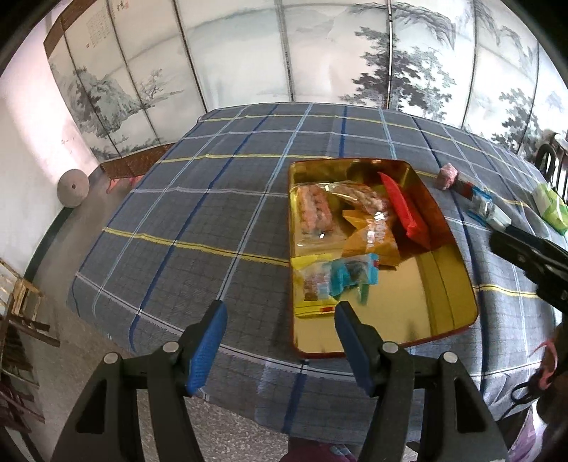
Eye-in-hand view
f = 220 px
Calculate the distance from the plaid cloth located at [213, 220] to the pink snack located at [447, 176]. That's roughly 15 in.
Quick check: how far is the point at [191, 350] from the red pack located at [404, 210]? It comes to 10 in.
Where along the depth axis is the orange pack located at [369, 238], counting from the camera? It's about 8 in away.
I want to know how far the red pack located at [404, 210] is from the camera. Somewhere near 9 in.
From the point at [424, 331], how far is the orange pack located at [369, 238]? roughly 5 in
